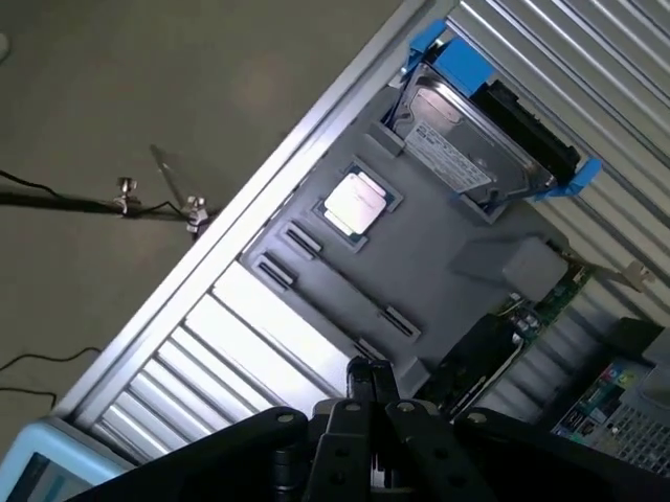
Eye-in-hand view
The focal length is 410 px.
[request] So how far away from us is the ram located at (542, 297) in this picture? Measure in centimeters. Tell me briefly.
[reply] The distance from the camera to the ram located at (542, 297) is 22.8 cm.
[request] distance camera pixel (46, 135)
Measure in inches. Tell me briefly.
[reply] Relative to the camera, pixel (46, 135) sits at a depth of 47.8 in.
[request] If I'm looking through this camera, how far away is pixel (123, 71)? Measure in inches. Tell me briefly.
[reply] In this image, the depth of pixel (123, 71) is roughly 47.7 in.
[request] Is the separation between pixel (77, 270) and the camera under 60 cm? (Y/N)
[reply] N
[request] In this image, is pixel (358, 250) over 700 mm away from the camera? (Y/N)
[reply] N
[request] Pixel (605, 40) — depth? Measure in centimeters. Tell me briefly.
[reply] The distance from the camera to pixel (605, 40) is 36.9 cm.
